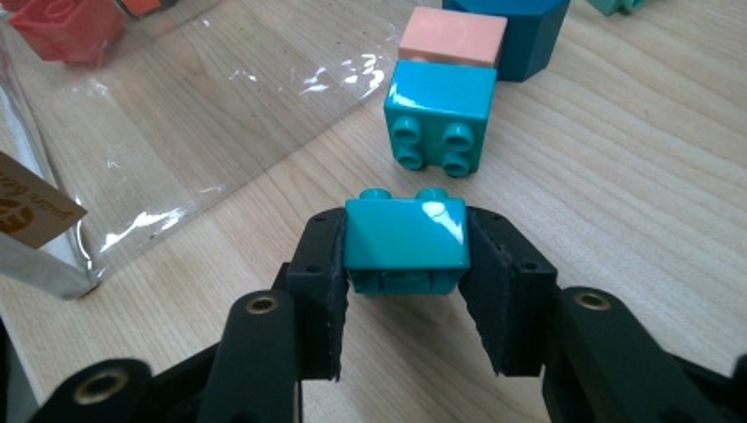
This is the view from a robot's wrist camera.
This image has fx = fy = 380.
Input: Which way, left or right, is the wrong direction to pan the camera to centre the dark blue block at column 529, row 41?
Output: Left.
Input: To push the dark blue block at column 529, row 41 aside, should the gripper travel along the right or left part of the frame?
Output: Right.
Input: By the rule that equal-sized things look smaller with distance, which of two equal-sized objects at these positions would seem smallest, the dark blue block at column 529, row 41 or the teal brick at column 406, row 233?
Output: The dark blue block.
